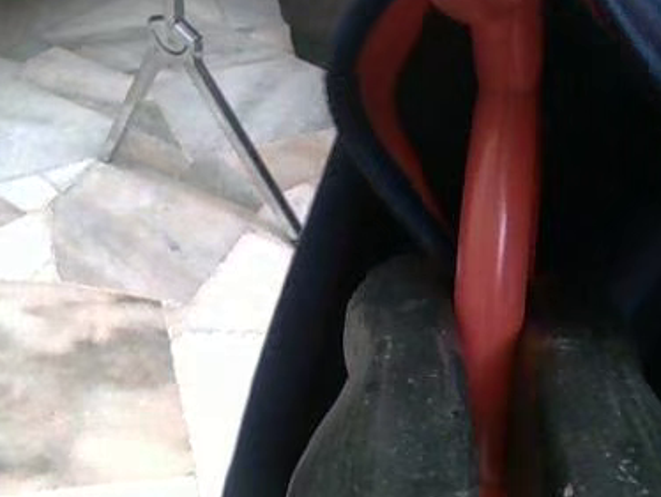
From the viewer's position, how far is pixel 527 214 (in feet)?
0.259

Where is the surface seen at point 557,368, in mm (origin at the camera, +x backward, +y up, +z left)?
(-68, -12, -22)

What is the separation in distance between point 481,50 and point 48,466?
86.8cm

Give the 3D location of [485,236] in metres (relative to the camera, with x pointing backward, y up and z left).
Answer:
(-0.078, 0.001, -0.017)

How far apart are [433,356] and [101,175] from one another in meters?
1.187

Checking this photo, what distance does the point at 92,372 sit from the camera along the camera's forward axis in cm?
92.6

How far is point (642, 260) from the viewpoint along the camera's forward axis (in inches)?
3.85

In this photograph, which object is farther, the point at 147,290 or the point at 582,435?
the point at 147,290

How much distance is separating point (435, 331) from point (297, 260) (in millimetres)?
42

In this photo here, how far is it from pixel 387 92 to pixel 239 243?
1.019 metres

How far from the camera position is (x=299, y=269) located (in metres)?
0.113

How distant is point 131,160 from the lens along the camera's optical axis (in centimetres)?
122.5

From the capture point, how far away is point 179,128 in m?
1.285

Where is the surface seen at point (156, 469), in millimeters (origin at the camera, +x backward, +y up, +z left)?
(-836, -253, 197)

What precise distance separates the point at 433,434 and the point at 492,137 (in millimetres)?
35

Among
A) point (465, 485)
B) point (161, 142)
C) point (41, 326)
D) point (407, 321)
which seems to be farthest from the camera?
point (161, 142)

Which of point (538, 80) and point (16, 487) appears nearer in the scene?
point (538, 80)

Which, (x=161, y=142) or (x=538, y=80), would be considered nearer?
(x=538, y=80)

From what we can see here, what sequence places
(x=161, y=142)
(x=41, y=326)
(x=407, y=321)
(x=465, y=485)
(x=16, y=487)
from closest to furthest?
(x=465, y=485)
(x=407, y=321)
(x=16, y=487)
(x=41, y=326)
(x=161, y=142)

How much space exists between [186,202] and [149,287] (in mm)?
182

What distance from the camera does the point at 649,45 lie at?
0.233 feet

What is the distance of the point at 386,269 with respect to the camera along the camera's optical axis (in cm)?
8.9

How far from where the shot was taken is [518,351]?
77 mm
